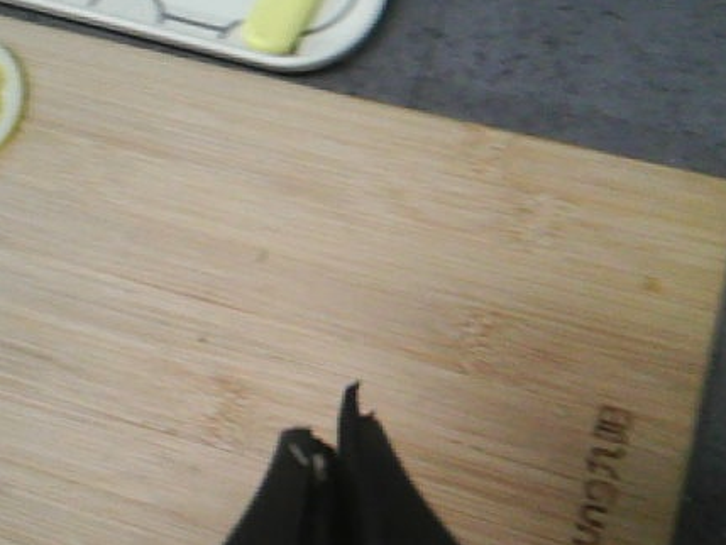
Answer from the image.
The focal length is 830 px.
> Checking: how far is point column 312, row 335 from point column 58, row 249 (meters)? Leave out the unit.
0.09
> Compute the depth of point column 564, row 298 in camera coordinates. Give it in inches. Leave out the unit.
11
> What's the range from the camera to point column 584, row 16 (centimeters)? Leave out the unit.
32
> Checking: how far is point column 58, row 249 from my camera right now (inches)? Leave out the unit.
11
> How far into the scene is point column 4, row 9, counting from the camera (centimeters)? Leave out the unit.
32
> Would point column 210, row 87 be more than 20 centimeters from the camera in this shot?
yes
